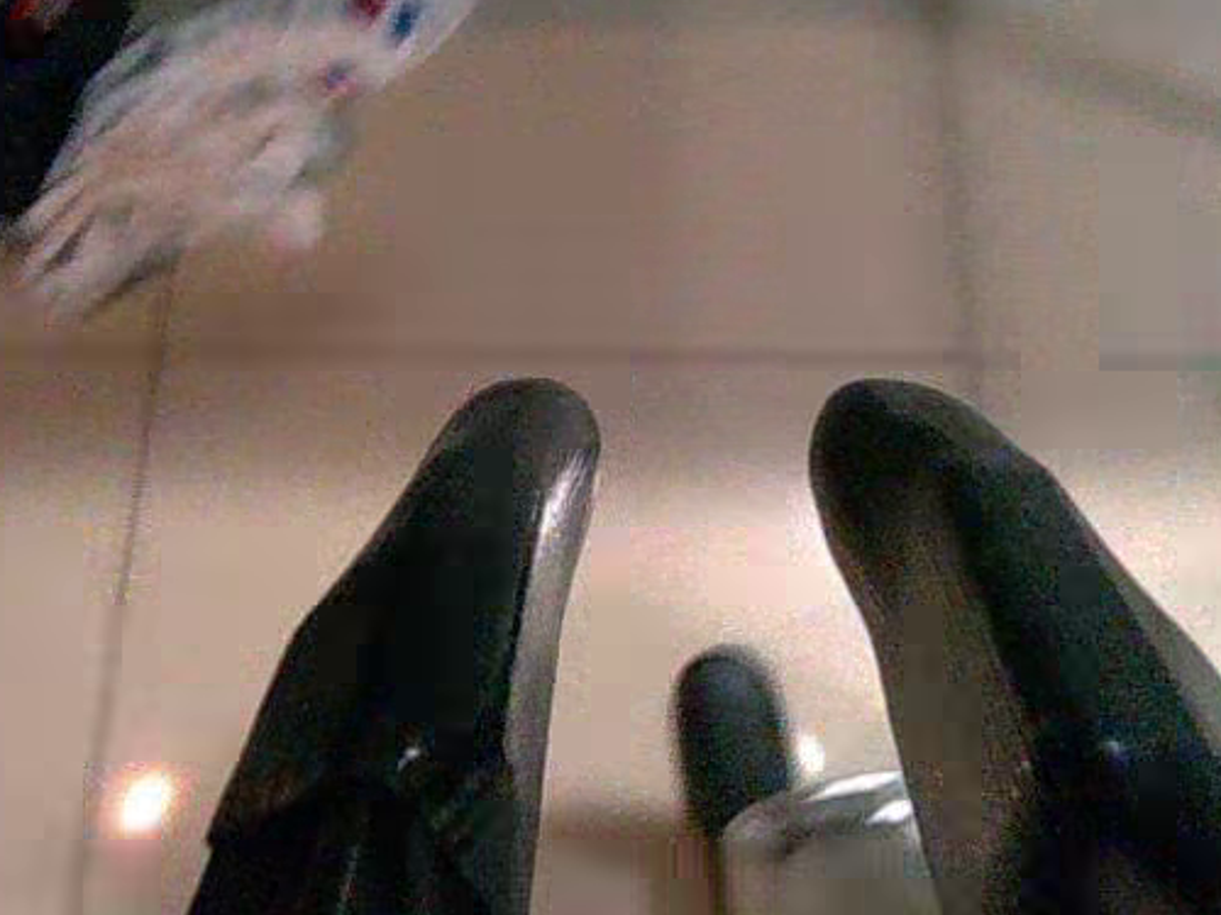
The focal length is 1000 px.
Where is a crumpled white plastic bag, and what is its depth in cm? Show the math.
Pixel: (240, 91)
Edges: (208, 9), (324, 213)
Apparent size = √((324 - 208)² + (213 - 9)²) = 235 px
True size ≈ 14.7 cm
Distance from the camera = focal length · true size / apparent size = 1000 · 14.7 / 235 = 62.6 cm
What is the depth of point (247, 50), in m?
0.637
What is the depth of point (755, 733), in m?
0.589
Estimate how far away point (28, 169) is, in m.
0.617
